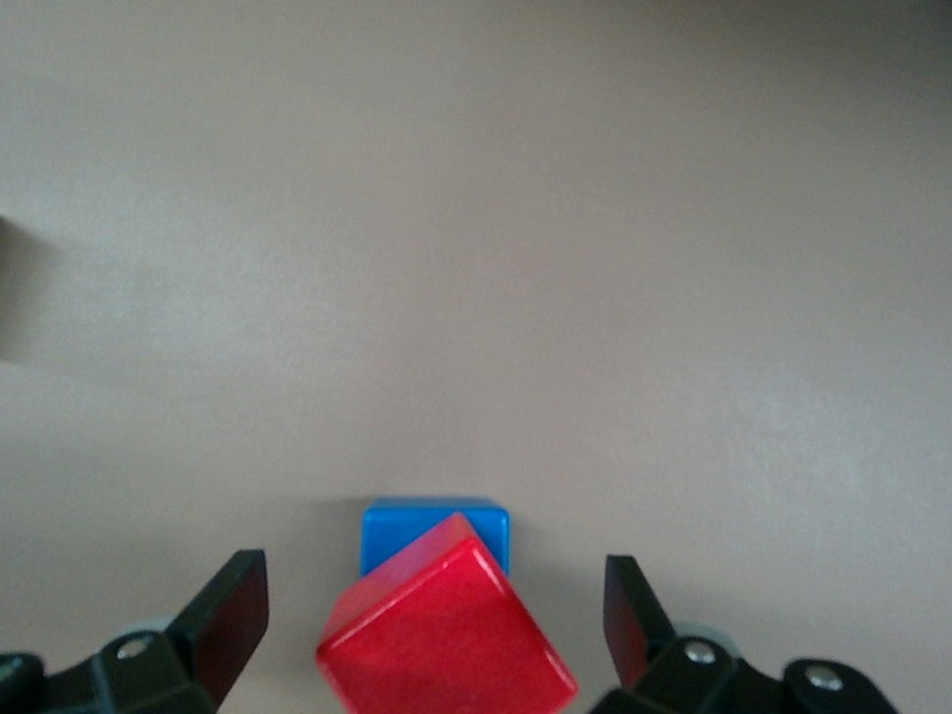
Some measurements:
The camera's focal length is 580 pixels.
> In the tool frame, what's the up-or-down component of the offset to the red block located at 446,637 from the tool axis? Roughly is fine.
8 mm down
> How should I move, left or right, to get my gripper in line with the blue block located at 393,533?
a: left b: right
a
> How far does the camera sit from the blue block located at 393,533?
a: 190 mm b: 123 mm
a
